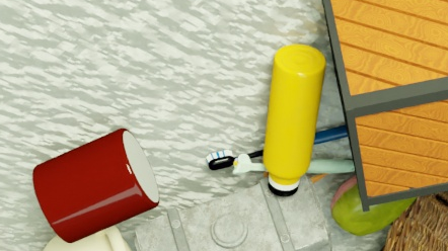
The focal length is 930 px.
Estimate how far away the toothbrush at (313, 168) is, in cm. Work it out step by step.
Edge pixels: (233, 164), (353, 164)
Physical size across the view ≈ 11.5 cm
Size in pixels = 353 - 233 = 120 px
Distance = focal length * physical size / size in pixels = 930 * 11.5 / 120 = 89.1 cm
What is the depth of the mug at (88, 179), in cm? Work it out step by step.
Edge pixels: (41, 209), (149, 162)
Physical size across the view ≈ 10.2 cm
Size in pixels = sqrt((149 - 41)^2 + (209 - 162)^2) = 118 px
Distance = focal length * physical size / size in pixels = 930 * 10.2 / 118 = 80.4 cm
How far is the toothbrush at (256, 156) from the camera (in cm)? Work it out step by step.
Edge pixels: (208, 167), (346, 137)
Physical size across the view ≈ 13.3 cm
Size in pixels = sqrt((346 - 208)^2 + (167 - 137)^2) = 141 px
Distance = focal length * physical size / size in pixels = 930 * 13.3 / 141 = 87.7 cm
